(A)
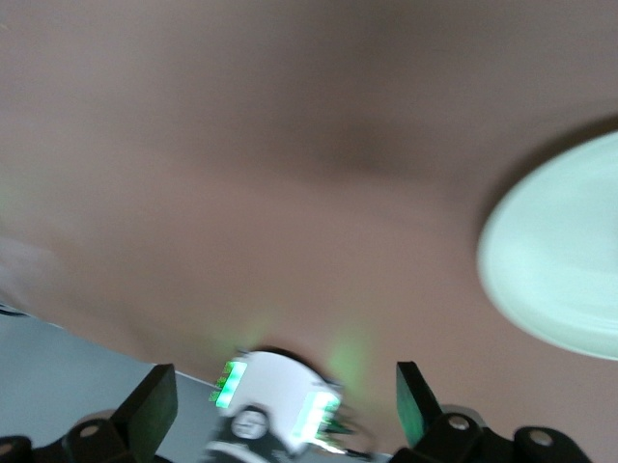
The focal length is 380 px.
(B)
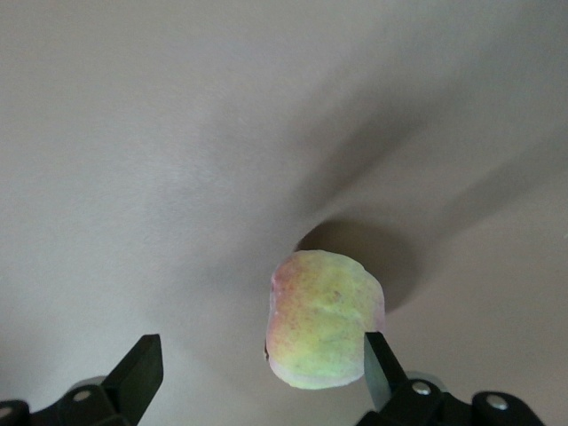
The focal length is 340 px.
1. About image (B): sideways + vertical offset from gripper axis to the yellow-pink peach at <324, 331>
Slide 1.2 inches to the right and 0.1 inches up.
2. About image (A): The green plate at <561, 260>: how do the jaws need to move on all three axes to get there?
Shift 8.7 inches to the right, 0.8 inches up and 5.7 inches forward.
